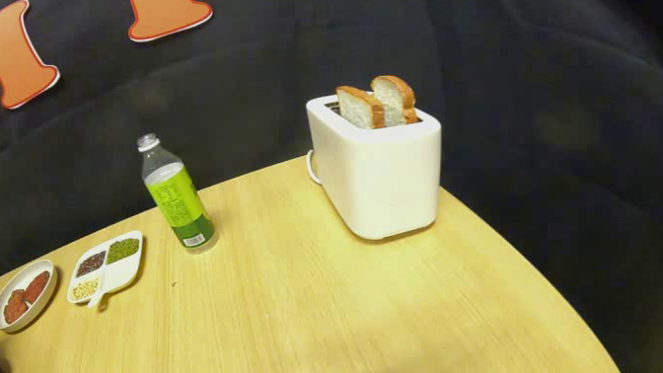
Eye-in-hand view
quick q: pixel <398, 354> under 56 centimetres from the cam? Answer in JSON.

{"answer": true}

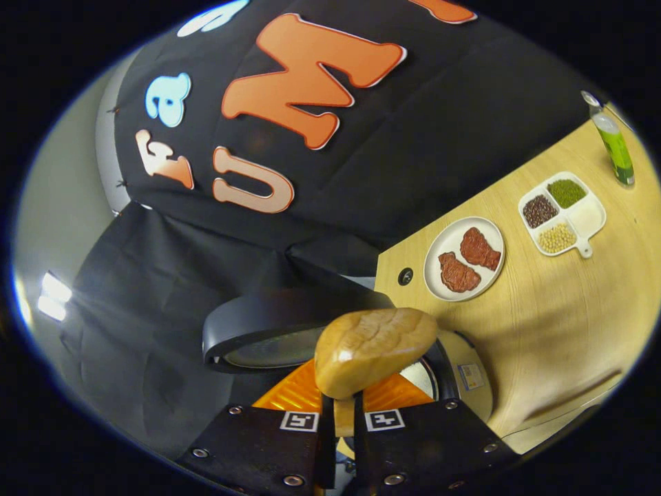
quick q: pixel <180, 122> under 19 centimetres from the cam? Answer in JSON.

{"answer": false}

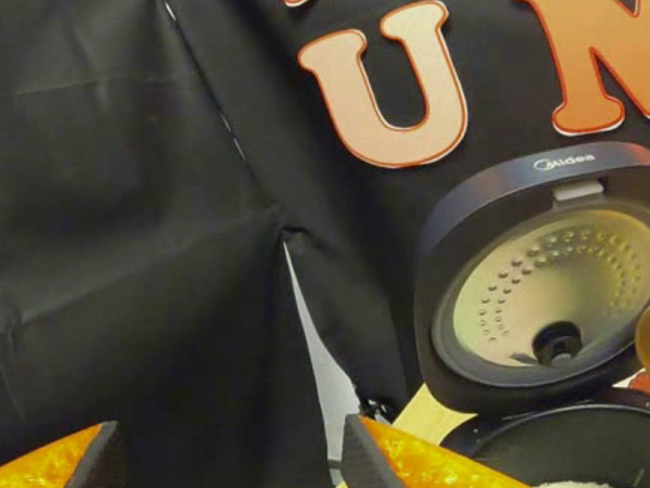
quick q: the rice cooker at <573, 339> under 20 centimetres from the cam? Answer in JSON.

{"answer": false}

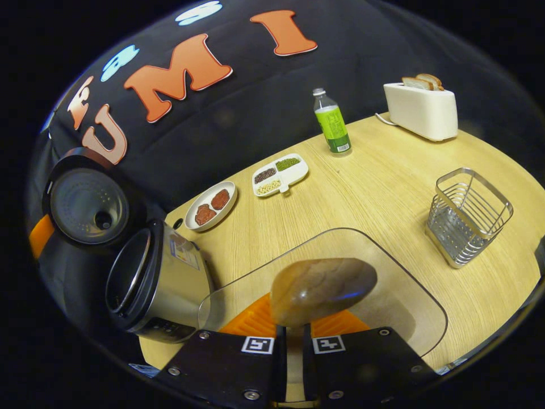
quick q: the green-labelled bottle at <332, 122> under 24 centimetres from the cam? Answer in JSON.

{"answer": false}

